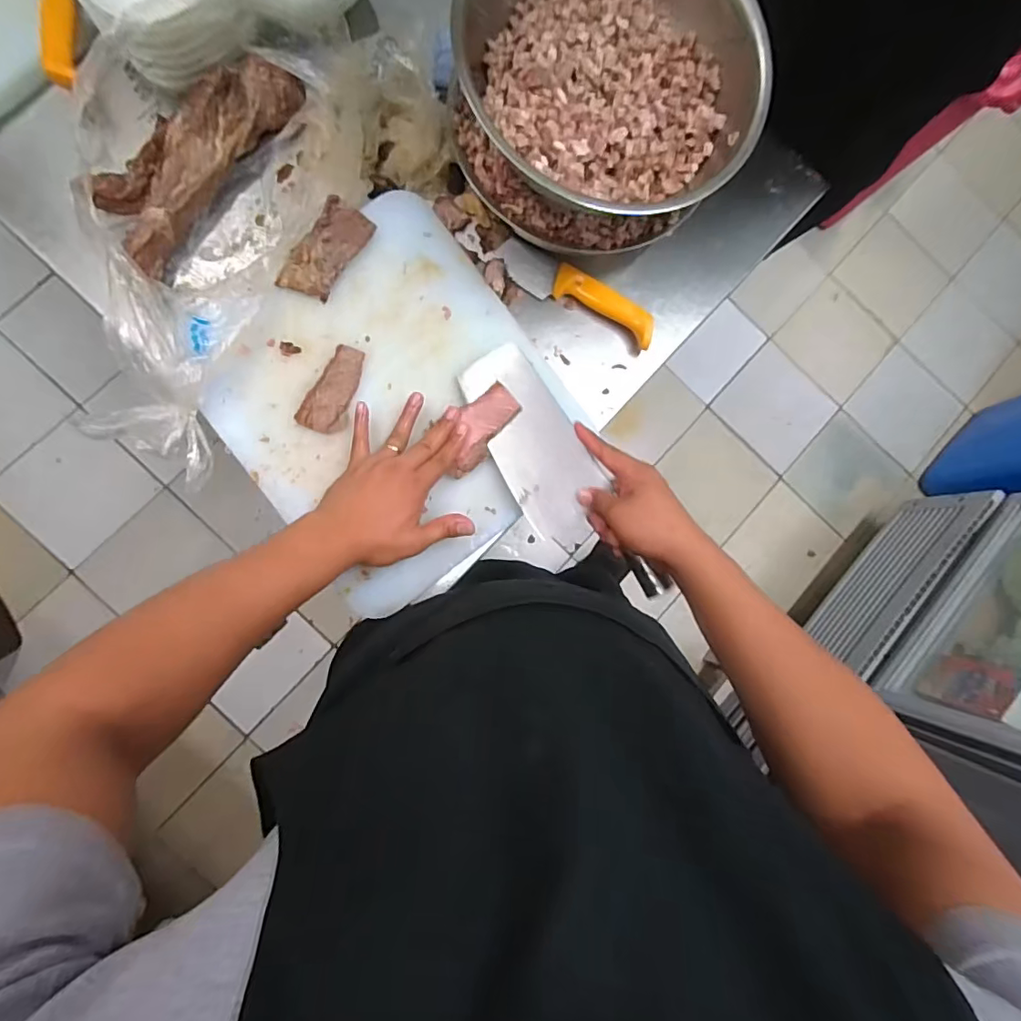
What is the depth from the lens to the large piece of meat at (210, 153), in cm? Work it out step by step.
Opposite edges: (278, 65), (125, 251)
Real size parallel to the image plane ≈ 26.4 cm
Size in the image = √((278 - 125)² + (251 - 65)²) = 241 px
Focal length ≈ 540 px
Distance from the camera = focal length × real size / size in the image = 540 × 26.4 / 241 = 59.2 cm
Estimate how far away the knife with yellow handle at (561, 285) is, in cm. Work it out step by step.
Opposite edges: (491, 252), (653, 335)
Real size parallel to the image plane ≈ 22.0 cm
Size in the image = √((653 - 491)² + (335 - 252)²) = 182 px
Distance from the camera = focal length × real size / size in the image = 540 × 22.0 / 182 = 65.3 cm
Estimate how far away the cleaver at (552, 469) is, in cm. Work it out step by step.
Opposite edges: (489, 351), (649, 597)
Real size parallel to the image plane ≈ 32.4 cm
Size in the image = √((649 - 489)² + (597 - 351)²) = 293 px
Distance from the camera = focal length × real size / size in the image = 540 × 32.4 / 293 = 59.7 cm
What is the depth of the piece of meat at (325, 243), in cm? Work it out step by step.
Opposite edges: (356, 209), (297, 292)
Real size parallel to the image plane ≈ 11.4 cm
Size in the image = √((356 - 297)² + (292 - 209)²) = 102 px
Distance from the camera = focal length × real size / size in the image = 540 × 11.4 / 102 = 60.4 cm
